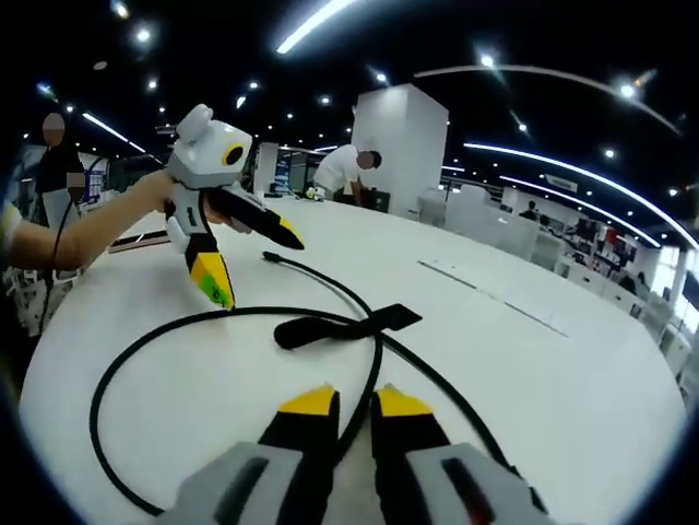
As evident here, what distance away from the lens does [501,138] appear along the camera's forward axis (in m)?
3.285

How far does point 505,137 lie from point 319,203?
4.433 m

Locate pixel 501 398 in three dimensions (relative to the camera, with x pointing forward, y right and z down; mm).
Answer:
(127, 110, 89)

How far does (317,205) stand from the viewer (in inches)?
46.62

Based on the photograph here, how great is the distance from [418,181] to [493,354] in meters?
3.237

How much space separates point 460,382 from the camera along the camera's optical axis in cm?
14.5

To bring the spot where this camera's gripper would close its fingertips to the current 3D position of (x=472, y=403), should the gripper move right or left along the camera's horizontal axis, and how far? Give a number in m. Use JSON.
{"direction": "right", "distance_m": 0.071}

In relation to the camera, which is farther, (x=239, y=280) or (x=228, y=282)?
(x=239, y=280)

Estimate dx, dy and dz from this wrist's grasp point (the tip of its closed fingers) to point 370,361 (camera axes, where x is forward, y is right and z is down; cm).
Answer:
(3.4, 0.2, 0.6)

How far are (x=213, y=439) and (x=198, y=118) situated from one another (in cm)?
25.7

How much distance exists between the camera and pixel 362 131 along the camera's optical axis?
3060 millimetres

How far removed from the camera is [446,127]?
2869mm

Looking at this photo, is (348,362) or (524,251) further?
(524,251)

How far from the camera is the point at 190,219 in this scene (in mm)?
170

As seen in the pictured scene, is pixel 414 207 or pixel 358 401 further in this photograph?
pixel 414 207

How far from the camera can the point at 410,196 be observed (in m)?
2.984

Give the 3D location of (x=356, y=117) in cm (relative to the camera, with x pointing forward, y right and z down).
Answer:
(307.6, 5.9, -260.5)

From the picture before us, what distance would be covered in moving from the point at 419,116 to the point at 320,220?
116.29 inches

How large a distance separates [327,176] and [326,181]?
0.048 meters

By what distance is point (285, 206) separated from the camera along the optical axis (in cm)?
100.4

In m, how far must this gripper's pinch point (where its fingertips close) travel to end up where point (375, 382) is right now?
0.016

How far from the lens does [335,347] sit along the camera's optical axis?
172 mm

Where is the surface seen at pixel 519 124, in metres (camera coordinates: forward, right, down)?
(2.494, 2.868, -2.658)

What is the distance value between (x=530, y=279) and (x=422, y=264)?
32.5 cm

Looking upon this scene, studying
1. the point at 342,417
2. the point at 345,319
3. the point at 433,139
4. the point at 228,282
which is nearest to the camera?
the point at 342,417

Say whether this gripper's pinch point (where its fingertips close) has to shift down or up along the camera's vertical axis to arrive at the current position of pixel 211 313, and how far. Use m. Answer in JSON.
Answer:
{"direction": "up", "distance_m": 0.024}

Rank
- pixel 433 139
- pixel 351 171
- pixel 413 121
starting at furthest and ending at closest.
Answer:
pixel 433 139 → pixel 413 121 → pixel 351 171
